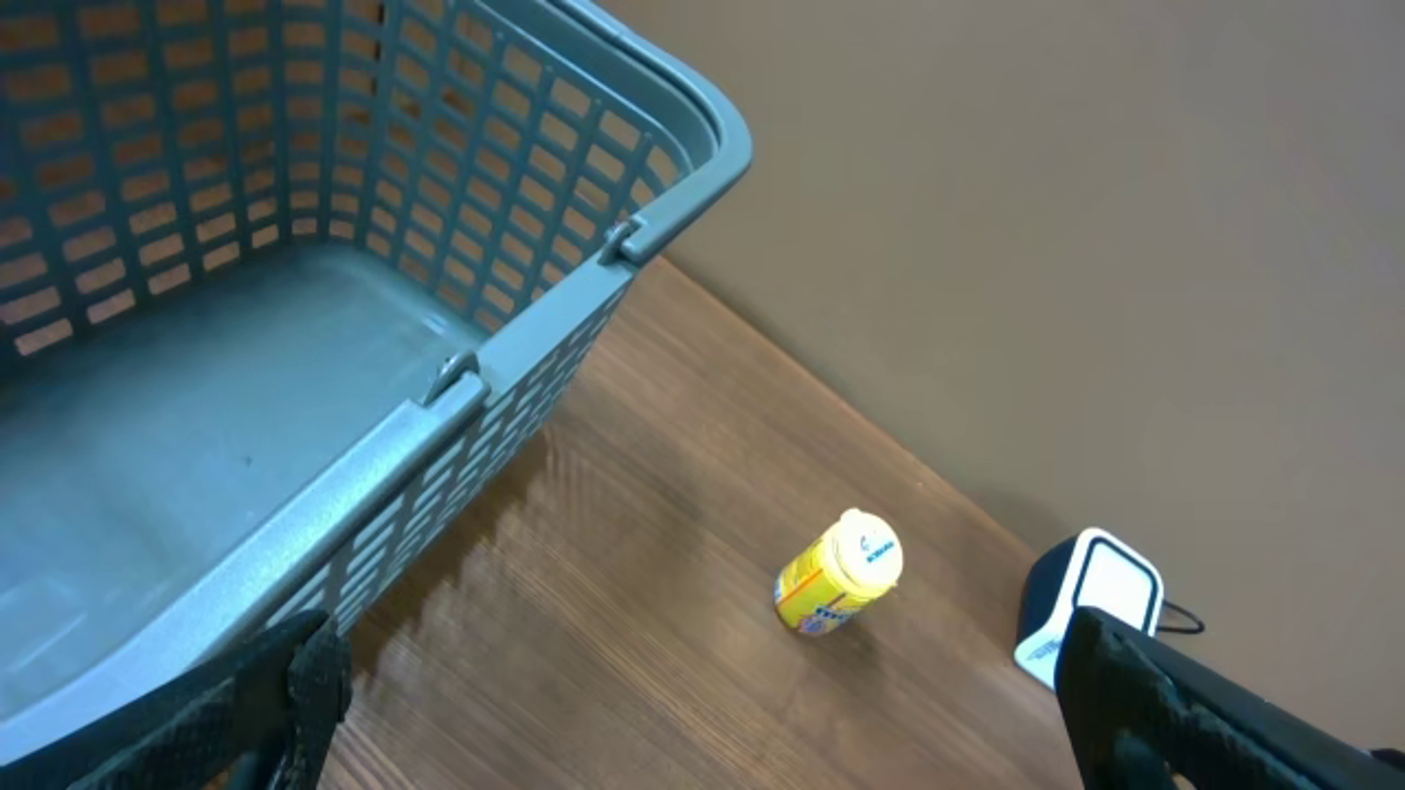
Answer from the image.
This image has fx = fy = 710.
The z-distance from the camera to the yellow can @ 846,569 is 0.471m.
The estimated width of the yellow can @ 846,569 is 0.053m.
